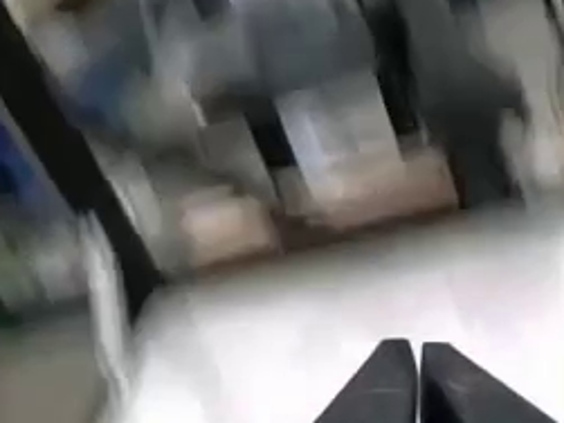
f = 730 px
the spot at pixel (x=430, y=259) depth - 738mm
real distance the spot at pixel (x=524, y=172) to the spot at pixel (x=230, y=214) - 311mm
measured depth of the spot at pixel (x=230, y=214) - 796mm
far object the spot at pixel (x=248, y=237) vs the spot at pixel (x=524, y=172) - the spot at pixel (x=248, y=237)
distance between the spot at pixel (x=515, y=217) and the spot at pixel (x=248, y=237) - 285mm
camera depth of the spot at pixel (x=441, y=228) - 782mm
